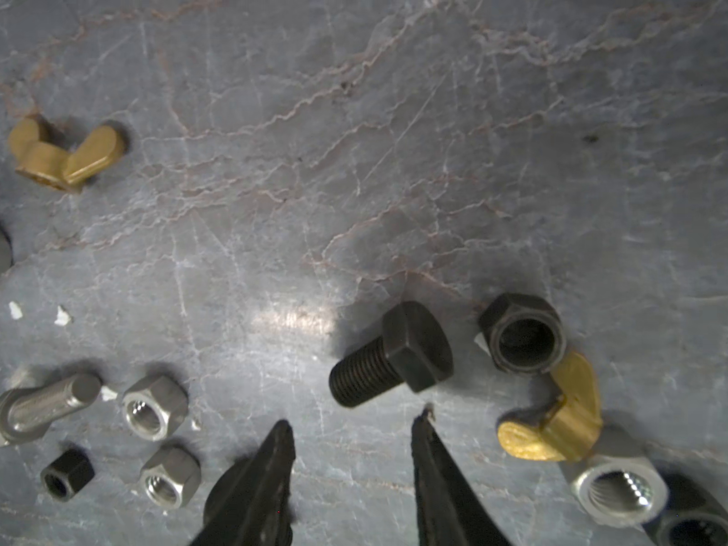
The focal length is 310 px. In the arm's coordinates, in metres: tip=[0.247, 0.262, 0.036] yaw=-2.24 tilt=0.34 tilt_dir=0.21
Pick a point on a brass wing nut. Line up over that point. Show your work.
Brass wing nut: at (559, 416)
Spot straight below the gripper: (355, 409)
Error right in the picture ≈ 0.063 m
Error up in the picture ≈ 0.006 m (as if seen from straight overhead; perspective puts the point's pixel below the landing spot)
Picture right, in the arm's axes = (cos(yaw), sin(yaw)) = (cos(-2.24), sin(-2.24)) = (-0.620, -0.784)
Picture up, in the arm's axes = (-sin(yaw), cos(yaw)) = (0.784, -0.620)
Move = error right × picture right + error up × picture up = 0.063 × (-0.620, -0.784) + 0.006 × (0.784, -0.620) = (-0.034, -0.053) m
Goal = tip + move = (0.247, 0.262) + (-0.034, -0.053) = (0.213, 0.209) m
Distance to move = √((-0.034)² + (-0.053)²) = 0.063 m
Already lined up (within 0.02 m)? 0.063 ≥ 0.02, so no
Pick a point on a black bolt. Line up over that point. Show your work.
Black bolt: at (391, 354)
Spot straight below the gripper: (355, 409)
Error right in the picture ≈ 0.012 m
Error up in the picture ≈ 0.026 m
Picture right, in the arm's axes = (cos(yaw), sin(yaw)) = (cos(-2.24), sin(-2.24)) = (-0.620, -0.784)
Picture up, in the arm's axes = (-sin(yaw), cos(yaw)) = (0.784, -0.620)
Move = error right × picture right + error up × picture up = 0.012 × (-0.620, -0.784) + 0.026 × (0.784, -0.620) = (0.013, -0.026) m
Goal = tip + move = (0.247, 0.262) + (0.013, -0.026) = (0.260, 0.236) m
Distance to move = √(0.013² + (-0.026)²) = 0.029 m
Already lined up (within 0.02 m)? 0.029 ≥ 0.02, so no
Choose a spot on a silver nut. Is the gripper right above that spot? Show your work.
Silver nut: at (619, 491)
Spot straight below the gripper: (355, 409)
Error right in the picture ≈ 0.084 m
Error up in the picture ≈ -0.019 m
Picture right, in the arm's axes = (cos(yaw), sin(yaw)) = (cos(-2.24), sin(-2.24)) = (-0.620, -0.784)
Picture up, in the arm's axes = (-sin(yaw), cos(yaw)) = (0.784, -0.620)
Move = error right × picture right + error up × picture up = 0.084 × (-0.620, -0.784) + (-0.019) × (0.784, -0.620) = (-0.067, -0.054) m
Goal = tip + move = (0.247, 0.262) + (-0.067, -0.054) = (0.180, 0.208) m
Distance to move = √((-0.067)² + (-0.054)²) = 0.086 m
Lined up (within 0.02 m)? 0.086 ≥ 0.02, so no
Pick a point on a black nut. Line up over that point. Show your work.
Black nut: at (522, 332)
Spot straight below the gripper: (355, 409)
Error right in the picture ≈ 0.051 m
Error up in the picture ≈ 0.028 m
Picture right, in the arm's axes = (cos(yaw), sin(yaw)) = (cos(-2.24), sin(-2.24)) = (-0.620, -0.784)
Picture up, in the arm's axes = (-sin(yaw), cos(yaw)) = (0.784, -0.620)
Move = error right × picture right + error up × picture up = 0.051 × (-0.620, -0.784) + 0.028 × (0.784, -0.620) = (-0.010, -0.057) m
Goal = tip + move = (0.247, 0.262) + (-0.010, -0.057) = (0.237, 0.205) m
Distance to move = √((-0.010)² + (-0.057)²) = 0.058 m
Already lined up (within 0.02 m)? 0.058 ≥ 0.02, so no
